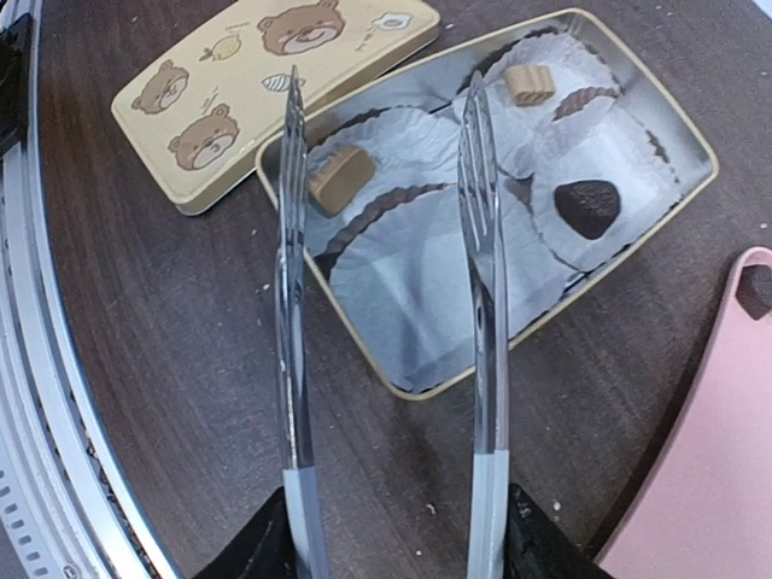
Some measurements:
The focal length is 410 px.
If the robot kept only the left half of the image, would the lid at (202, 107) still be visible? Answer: Yes
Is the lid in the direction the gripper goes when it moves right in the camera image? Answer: No
